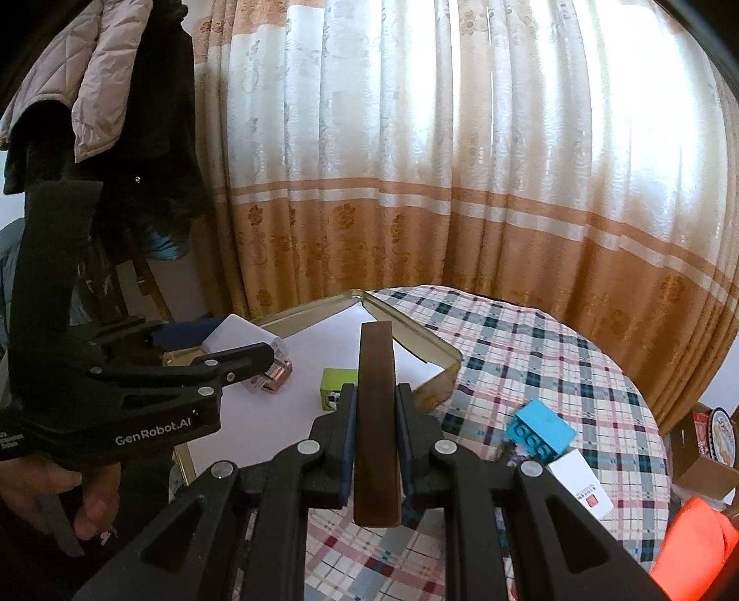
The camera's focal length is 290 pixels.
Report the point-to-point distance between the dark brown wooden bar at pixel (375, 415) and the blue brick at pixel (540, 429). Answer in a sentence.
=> A string stretched from the dark brown wooden bar at pixel (375, 415) to the blue brick at pixel (540, 429) would measure 20.1 cm.
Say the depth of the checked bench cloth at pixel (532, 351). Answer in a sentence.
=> The distance between the lens and the checked bench cloth at pixel (532, 351) is 35.9 cm.
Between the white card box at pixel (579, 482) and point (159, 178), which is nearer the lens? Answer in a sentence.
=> From the camera's viewpoint, the closer of point (159, 178) and the white card box at pixel (579, 482) is the white card box at pixel (579, 482).
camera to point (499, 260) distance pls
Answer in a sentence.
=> The estimated depth of point (499, 260) from the camera is 60.1 cm.
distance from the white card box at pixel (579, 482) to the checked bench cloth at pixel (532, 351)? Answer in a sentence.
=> A string stretched from the white card box at pixel (579, 482) to the checked bench cloth at pixel (532, 351) would measure 22.2 cm.
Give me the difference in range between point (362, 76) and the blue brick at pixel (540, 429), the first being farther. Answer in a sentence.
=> Point (362, 76) sits deeper in the scene than the blue brick at pixel (540, 429), by 34.5 cm.
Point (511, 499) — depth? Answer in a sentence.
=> In this image, the depth of point (511, 499) is roughly 6.1 cm.
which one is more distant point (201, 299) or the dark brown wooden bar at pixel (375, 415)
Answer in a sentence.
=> Measured from the camera, the farther of point (201, 299) and the dark brown wooden bar at pixel (375, 415) is point (201, 299).
